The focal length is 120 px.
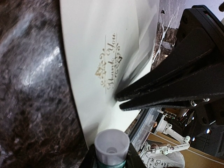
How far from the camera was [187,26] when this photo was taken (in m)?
0.077

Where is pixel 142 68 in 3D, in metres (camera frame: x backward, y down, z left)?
(-0.119, -0.017, -0.034)

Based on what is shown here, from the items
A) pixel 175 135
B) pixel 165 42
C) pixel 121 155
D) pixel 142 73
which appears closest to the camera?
pixel 121 155

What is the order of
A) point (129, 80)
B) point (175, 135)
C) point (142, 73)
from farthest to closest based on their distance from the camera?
point (175, 135) > point (142, 73) > point (129, 80)

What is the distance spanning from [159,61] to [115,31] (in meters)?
0.149

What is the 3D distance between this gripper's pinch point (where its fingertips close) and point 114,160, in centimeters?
2.7

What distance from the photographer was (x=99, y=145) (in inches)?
2.78

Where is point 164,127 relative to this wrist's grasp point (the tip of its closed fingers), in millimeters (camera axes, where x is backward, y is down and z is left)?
(-809, 312, -470)

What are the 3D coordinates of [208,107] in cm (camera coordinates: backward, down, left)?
(-8.3, 2.1, -9.3)

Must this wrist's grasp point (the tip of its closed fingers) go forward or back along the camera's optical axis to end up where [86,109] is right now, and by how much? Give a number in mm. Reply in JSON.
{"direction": "back", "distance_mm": 28}

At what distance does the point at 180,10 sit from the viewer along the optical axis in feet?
0.827

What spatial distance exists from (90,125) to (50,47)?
56 millimetres

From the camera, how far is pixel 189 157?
1681mm

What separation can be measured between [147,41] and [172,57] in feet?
0.152

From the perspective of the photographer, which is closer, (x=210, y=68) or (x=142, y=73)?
(x=210, y=68)

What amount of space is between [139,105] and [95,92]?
0.097ft

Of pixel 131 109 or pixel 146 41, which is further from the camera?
pixel 146 41

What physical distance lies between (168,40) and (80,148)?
22.8 cm

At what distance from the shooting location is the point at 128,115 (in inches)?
5.45

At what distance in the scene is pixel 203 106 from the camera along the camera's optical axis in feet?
0.282

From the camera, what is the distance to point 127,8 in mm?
61

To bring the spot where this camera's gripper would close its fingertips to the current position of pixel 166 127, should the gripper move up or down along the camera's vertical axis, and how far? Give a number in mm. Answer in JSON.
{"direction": "down", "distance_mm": 317}

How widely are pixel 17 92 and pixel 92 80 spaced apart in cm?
3.7

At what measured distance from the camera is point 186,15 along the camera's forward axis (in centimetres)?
7.0

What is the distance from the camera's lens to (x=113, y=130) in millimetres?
81

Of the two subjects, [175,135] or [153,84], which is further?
[175,135]

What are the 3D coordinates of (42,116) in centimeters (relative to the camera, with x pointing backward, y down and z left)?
(-4.4, 1.3, 2.7)
